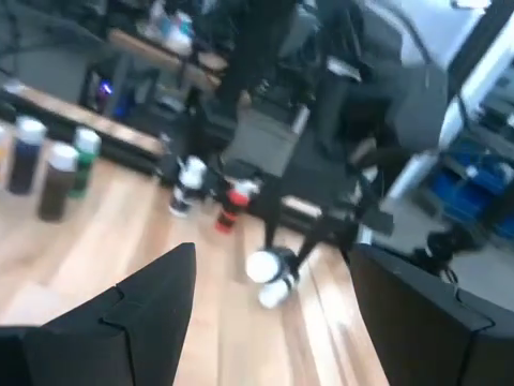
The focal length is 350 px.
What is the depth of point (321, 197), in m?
0.332
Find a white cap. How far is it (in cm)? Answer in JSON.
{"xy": [62, 153], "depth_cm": 41.6}
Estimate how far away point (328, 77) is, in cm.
34.1
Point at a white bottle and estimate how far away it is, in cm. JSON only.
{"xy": [191, 180], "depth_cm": 56.3}
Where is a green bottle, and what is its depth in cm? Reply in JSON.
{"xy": [87, 140], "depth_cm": 47.4}
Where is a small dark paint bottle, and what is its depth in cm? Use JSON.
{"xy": [60, 175], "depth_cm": 42.0}
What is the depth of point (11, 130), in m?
0.588
